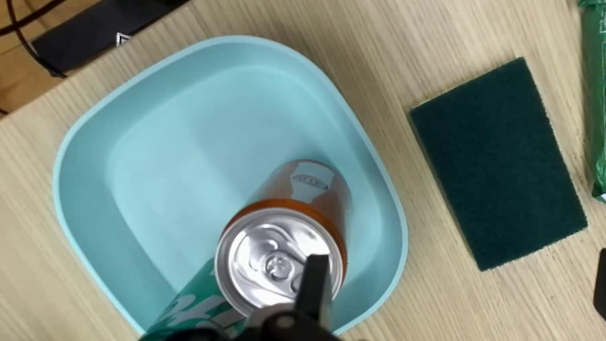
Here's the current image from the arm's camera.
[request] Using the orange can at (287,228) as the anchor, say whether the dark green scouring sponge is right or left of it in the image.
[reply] right
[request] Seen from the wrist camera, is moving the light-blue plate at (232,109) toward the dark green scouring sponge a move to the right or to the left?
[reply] right
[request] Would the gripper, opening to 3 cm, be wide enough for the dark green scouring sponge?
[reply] no
